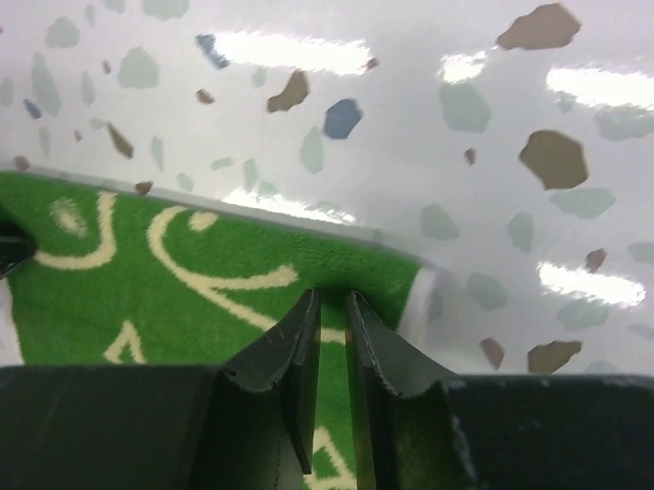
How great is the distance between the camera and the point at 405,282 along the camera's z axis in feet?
0.482

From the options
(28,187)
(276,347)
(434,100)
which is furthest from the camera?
(28,187)

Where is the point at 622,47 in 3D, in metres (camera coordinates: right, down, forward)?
(0.080, -0.057, 0.110)

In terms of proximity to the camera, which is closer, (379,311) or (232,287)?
(379,311)

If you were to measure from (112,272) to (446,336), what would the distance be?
0.531ft

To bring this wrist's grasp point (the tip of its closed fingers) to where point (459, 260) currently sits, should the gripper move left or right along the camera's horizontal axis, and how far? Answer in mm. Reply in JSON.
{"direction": "right", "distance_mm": 46}

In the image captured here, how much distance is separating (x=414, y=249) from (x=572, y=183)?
5.5 cm

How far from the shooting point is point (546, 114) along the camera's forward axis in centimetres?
12.1

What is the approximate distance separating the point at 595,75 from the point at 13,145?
25.6 cm

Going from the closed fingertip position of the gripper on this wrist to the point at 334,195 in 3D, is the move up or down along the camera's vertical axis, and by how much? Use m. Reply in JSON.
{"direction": "up", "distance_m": 0.039}

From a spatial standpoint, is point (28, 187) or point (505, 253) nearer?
point (505, 253)

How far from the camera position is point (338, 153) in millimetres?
148

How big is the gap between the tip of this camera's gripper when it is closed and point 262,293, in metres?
0.036

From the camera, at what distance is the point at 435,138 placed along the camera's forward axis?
0.134m

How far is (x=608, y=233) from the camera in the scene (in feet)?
0.412

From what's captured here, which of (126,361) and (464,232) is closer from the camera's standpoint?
(464,232)

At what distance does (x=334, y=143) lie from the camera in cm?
14.7

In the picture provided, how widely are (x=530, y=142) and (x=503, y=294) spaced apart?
0.053m

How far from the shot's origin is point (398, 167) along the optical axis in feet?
0.466

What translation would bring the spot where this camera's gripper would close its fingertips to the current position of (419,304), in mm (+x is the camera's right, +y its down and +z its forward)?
(33, 2, 3)

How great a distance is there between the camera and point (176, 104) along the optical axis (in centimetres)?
16.4

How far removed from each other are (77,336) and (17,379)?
230 mm

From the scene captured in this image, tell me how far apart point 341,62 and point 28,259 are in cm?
20.5

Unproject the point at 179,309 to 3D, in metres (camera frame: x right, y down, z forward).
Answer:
(-0.074, 0.028, 0.191)

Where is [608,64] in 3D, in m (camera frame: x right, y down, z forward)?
(0.077, -0.053, 0.112)

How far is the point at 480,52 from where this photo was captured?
122mm

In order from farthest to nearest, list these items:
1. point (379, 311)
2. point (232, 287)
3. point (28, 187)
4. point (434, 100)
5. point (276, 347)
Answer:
1. point (28, 187)
2. point (232, 287)
3. point (379, 311)
4. point (434, 100)
5. point (276, 347)
